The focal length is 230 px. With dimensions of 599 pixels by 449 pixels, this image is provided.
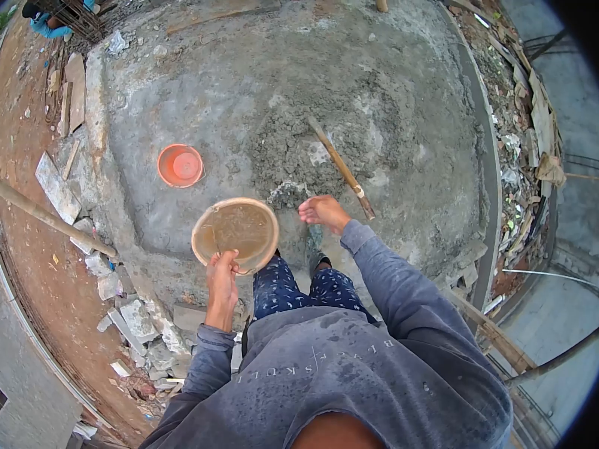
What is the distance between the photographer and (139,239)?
1189mm

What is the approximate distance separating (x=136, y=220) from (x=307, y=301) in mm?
1228

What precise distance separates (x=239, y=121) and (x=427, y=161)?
137.0cm

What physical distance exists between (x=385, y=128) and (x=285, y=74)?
0.703 m

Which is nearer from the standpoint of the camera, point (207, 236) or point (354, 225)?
point (354, 225)

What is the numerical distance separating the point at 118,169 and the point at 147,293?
85.1 centimetres

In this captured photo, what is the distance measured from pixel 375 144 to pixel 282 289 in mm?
1110

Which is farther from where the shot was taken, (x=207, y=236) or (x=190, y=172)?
(x=190, y=172)

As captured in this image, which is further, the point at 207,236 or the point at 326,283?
the point at 326,283

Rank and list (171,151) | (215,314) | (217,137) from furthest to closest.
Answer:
(217,137)
(171,151)
(215,314)

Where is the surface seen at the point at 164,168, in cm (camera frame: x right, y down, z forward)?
(-75.1, -32.3, 110.4)

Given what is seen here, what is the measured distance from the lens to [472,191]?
5.653 ft

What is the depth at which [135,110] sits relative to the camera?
104.6cm

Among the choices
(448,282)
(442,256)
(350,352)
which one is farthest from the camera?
(442,256)

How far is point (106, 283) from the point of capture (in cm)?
135.1

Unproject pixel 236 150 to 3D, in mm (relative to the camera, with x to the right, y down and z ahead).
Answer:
(-358, -433, 1257)

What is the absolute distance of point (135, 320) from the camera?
4.215 feet

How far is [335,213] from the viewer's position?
20.07 inches

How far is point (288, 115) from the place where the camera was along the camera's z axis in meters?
1.184

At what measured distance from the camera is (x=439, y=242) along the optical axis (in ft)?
5.625

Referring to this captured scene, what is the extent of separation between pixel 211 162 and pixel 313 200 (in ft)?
3.026

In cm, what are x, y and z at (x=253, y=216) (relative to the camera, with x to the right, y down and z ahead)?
(-14.6, -2.7, 72.0)

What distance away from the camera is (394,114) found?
4.030 ft
